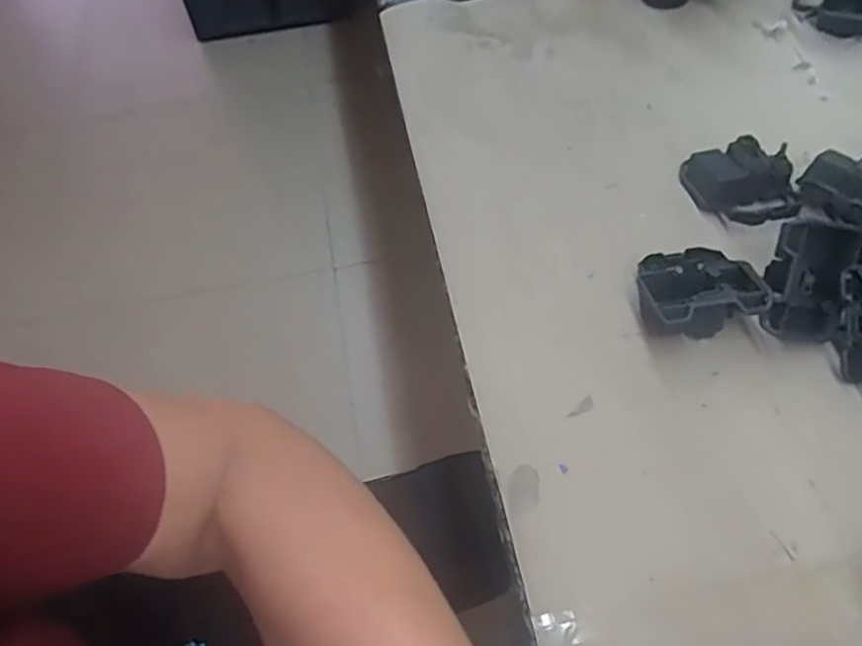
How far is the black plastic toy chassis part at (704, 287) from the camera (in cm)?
42.5
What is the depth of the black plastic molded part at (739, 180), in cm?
47.7
